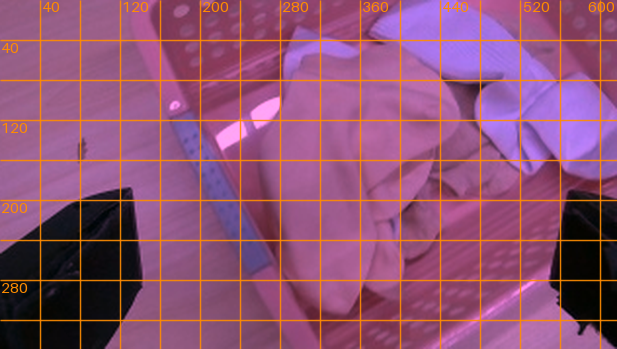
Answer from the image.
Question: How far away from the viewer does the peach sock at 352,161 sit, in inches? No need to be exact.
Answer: 9

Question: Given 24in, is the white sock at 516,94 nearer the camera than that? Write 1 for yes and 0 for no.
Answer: 1

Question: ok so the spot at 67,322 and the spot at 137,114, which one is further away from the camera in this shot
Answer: spot at 137,114

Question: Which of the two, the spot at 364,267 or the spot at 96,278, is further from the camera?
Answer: spot at 364,267

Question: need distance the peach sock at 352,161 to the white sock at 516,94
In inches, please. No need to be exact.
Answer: 5

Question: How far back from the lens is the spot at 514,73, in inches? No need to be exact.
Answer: 11

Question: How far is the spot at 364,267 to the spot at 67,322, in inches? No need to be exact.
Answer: 7

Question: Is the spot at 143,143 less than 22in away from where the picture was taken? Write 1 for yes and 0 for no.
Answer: 1

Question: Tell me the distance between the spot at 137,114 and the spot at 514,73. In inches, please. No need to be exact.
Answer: 10

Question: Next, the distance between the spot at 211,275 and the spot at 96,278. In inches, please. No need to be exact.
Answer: 7

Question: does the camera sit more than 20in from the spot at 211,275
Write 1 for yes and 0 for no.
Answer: 0

